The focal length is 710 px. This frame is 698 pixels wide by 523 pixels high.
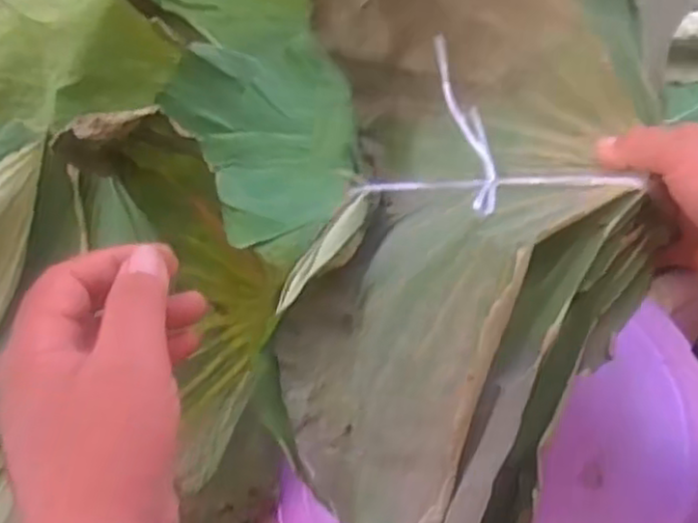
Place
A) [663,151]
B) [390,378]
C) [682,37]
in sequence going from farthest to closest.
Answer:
[682,37] > [390,378] > [663,151]

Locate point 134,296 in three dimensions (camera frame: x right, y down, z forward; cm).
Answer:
(-8.9, 1.4, 31.6)

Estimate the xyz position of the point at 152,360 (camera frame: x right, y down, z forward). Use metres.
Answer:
(-0.076, 0.038, 0.294)

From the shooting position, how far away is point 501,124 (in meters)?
0.516

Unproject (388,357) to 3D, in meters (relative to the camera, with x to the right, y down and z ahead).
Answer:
(0.030, 0.064, 0.481)

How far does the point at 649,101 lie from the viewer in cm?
43.4

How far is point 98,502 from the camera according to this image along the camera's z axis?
0.276m

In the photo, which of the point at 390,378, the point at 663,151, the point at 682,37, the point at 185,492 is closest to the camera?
the point at 663,151

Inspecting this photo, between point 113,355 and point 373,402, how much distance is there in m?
0.239

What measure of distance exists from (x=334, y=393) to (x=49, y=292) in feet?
0.864

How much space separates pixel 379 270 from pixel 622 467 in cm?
27.2

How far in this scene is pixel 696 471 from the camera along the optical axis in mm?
581

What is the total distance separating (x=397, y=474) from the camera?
1.474ft

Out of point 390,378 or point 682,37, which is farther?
point 682,37

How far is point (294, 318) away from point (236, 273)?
0.275 m

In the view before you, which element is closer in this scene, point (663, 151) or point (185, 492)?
point (663, 151)

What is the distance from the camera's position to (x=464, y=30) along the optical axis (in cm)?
51.8

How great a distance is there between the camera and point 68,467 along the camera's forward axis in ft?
0.898

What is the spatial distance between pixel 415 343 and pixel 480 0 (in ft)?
0.828

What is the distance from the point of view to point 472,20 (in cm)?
51.1

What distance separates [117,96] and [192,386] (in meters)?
0.373

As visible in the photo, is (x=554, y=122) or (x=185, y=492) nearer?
(x=554, y=122)

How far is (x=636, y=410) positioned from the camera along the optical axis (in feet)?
1.938
